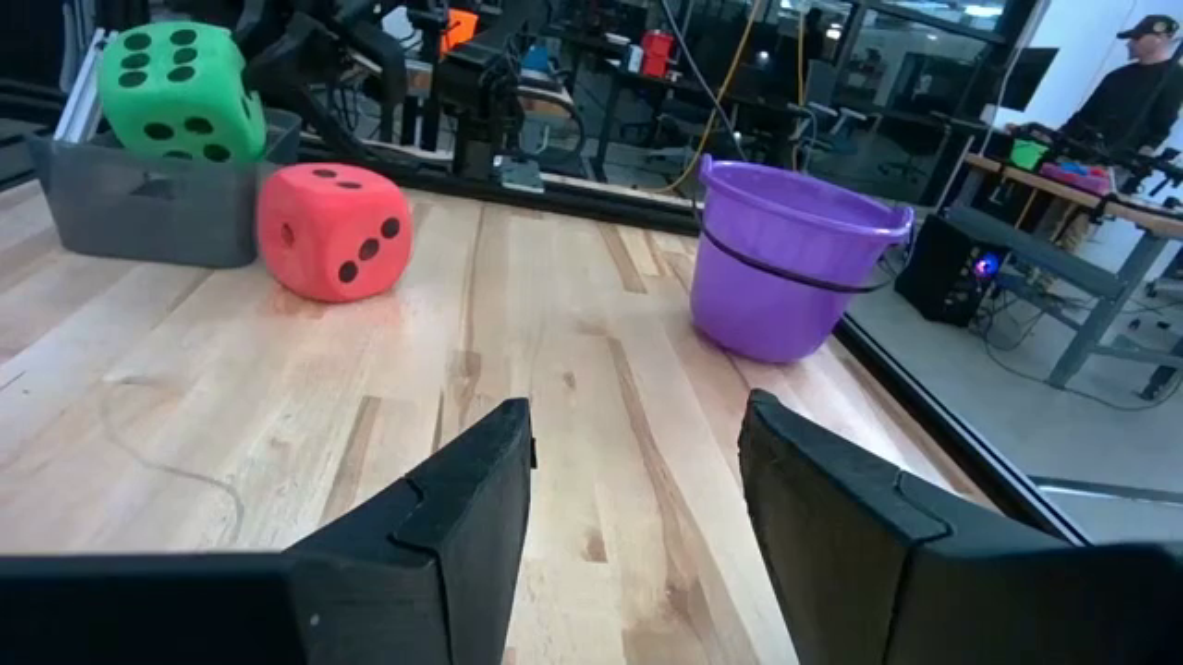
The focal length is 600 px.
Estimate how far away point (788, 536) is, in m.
0.085
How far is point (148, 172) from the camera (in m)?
0.397
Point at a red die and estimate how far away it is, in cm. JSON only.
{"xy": [335, 213], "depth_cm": 40.2}
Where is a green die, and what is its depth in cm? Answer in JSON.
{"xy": [182, 113], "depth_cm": 39.1}
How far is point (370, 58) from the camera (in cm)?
47.0
